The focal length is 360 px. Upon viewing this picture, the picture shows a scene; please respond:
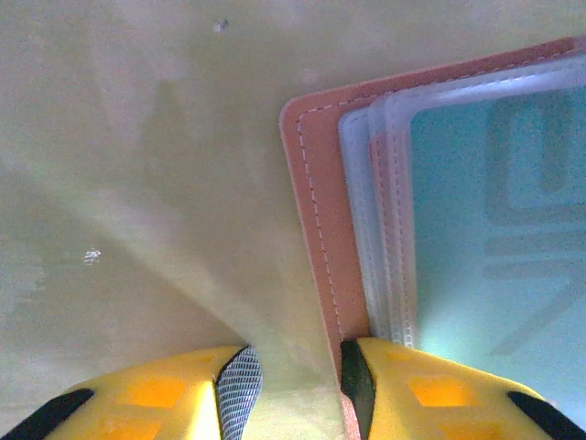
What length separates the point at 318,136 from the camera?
66 mm

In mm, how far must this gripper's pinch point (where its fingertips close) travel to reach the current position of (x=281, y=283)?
25

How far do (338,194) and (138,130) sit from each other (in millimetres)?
38

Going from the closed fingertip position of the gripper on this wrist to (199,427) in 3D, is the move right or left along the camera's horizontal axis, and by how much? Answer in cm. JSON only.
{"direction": "left", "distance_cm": 1.7}

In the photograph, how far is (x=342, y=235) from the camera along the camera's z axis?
0.07m

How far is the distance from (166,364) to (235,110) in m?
0.05

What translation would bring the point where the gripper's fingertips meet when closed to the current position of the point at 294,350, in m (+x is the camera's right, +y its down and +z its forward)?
(-0.001, 0.000, -0.014)

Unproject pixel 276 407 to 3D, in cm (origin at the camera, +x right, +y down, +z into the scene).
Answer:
(-0.4, 4.5, 8.6)

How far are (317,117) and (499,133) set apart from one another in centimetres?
3.7

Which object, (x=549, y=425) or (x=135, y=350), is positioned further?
(x=135, y=350)

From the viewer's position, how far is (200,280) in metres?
0.07

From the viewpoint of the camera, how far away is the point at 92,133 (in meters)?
0.06

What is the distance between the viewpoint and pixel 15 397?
7.4cm

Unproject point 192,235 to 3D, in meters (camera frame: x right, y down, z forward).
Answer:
(-0.019, 0.003, 0.070)

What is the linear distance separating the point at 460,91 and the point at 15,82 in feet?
0.25

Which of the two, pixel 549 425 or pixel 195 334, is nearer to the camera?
pixel 549 425

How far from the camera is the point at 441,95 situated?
0.215 feet

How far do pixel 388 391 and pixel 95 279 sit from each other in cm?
5.9

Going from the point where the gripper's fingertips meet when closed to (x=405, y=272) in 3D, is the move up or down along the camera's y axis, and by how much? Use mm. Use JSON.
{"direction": "up", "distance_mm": 18}

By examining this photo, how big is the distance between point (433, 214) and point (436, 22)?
0.118ft

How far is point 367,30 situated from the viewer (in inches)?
2.49

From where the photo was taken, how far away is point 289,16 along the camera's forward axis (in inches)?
2.37

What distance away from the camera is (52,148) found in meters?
0.06

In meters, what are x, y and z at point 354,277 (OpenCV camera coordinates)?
(0.013, 0.012, 0.077)
